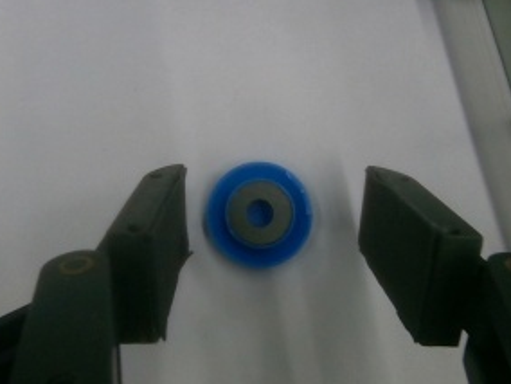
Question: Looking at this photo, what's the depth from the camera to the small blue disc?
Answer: About 0.109 m.

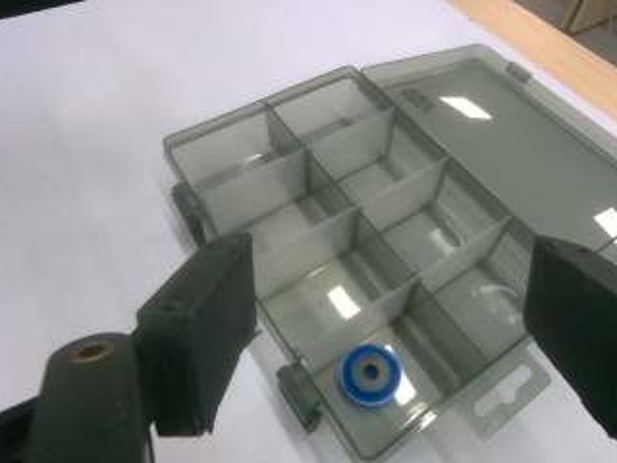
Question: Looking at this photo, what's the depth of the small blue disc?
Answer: About 0.203 m.

